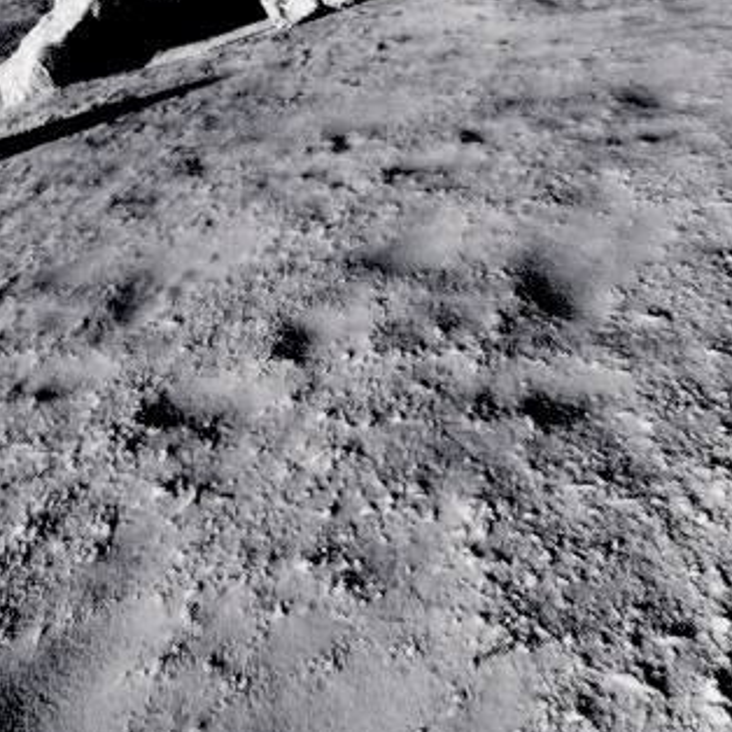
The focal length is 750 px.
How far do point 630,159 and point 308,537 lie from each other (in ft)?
15.7

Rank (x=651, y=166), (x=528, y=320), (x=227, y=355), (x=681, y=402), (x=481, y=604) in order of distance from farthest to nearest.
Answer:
1. (x=651, y=166)
2. (x=227, y=355)
3. (x=528, y=320)
4. (x=681, y=402)
5. (x=481, y=604)

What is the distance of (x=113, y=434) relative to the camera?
5.63 m

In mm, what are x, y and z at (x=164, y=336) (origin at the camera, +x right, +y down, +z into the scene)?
(-1610, -247, 6691)

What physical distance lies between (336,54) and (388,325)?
479 inches

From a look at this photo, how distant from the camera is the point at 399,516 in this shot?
4003mm

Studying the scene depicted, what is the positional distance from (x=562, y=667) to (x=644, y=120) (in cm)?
629

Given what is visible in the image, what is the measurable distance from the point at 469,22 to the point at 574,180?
32.4 ft

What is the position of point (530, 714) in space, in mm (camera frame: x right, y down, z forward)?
(652, 1370, 2879)

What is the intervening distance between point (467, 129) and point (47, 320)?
494 centimetres

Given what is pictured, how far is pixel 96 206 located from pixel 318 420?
7072 mm

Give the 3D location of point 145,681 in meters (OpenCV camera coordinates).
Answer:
(-0.97, 1.44, 3.71)

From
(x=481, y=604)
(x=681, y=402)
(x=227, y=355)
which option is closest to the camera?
(x=481, y=604)

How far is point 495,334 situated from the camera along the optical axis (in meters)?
5.10

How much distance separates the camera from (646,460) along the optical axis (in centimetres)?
370

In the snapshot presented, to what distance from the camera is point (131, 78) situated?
822 inches

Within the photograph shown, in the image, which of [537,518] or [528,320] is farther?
[528,320]

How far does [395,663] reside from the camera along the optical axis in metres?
3.29

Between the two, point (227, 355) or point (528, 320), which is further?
point (227, 355)

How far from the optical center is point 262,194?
9096mm

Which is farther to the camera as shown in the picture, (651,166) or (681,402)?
(651,166)

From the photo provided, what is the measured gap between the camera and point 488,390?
4624 mm

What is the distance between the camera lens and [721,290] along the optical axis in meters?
4.62
